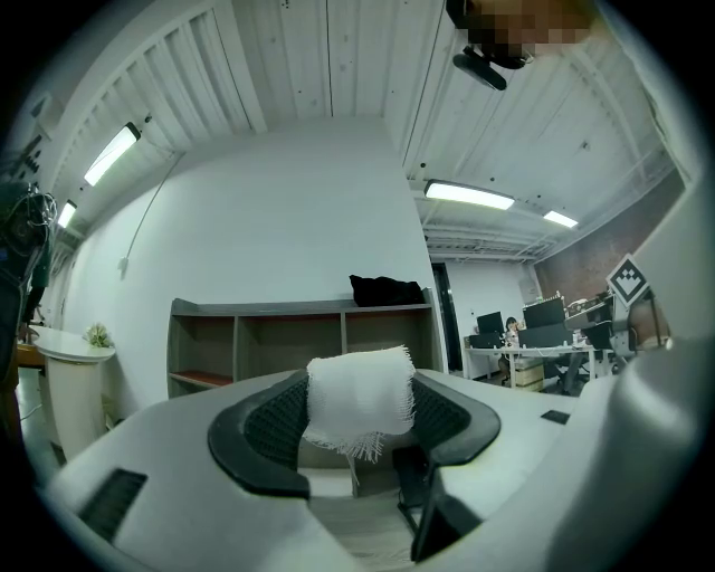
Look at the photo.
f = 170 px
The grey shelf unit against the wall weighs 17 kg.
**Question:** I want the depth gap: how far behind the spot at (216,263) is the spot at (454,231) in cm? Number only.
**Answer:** 195.1

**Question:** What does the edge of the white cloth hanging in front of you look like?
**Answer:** Frayed, with loose threads

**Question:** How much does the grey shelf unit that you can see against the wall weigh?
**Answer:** The grey shelf unit weighs 17 kg.

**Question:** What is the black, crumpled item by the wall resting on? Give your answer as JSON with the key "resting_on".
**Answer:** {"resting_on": "top of the grey shelf unit"}

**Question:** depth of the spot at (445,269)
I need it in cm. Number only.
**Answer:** 358.8

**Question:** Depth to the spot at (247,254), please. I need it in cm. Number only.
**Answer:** 63.1

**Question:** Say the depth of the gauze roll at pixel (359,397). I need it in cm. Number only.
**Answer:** 9.2

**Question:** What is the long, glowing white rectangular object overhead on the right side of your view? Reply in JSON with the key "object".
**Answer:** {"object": "ceiling light"}

